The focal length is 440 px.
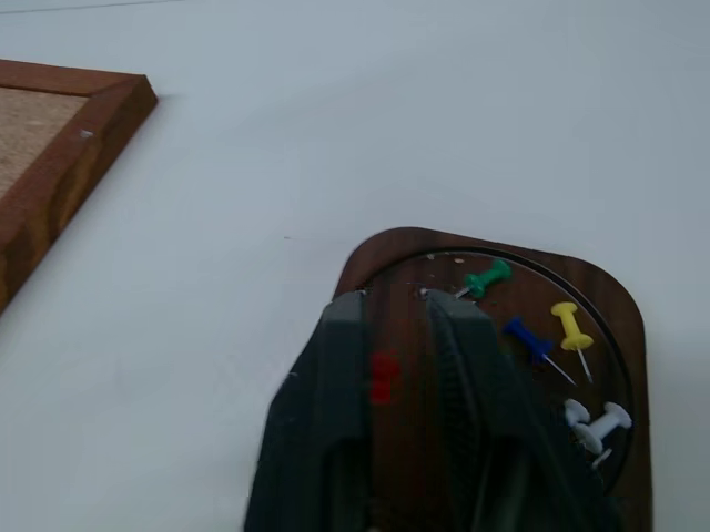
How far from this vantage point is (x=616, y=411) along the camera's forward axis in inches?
4.72

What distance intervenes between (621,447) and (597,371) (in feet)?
0.070

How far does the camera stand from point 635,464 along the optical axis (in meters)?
0.113

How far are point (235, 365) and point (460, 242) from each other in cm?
8.6

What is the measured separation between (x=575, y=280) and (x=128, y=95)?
0.657 feet

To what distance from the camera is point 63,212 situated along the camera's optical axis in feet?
0.562

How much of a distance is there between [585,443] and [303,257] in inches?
4.12

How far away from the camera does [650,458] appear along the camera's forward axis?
0.116m

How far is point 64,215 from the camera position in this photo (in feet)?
0.563

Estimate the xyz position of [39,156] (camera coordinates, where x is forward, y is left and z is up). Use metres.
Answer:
(0.178, 0.128, 0.045)

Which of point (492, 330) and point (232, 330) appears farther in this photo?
point (232, 330)

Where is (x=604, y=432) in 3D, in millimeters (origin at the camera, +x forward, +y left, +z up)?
(117, -69, -45)

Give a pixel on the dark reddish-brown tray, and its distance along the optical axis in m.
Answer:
(444, 251), 0.151 m

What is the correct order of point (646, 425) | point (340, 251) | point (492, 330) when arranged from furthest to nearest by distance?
1. point (340, 251)
2. point (646, 425)
3. point (492, 330)

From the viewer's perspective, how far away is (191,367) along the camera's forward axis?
139 millimetres

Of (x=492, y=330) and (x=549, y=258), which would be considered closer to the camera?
(x=492, y=330)

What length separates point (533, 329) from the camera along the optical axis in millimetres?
136

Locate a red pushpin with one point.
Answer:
[383, 377]

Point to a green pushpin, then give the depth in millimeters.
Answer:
(488, 276), 146 millimeters

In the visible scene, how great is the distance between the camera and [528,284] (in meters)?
0.145
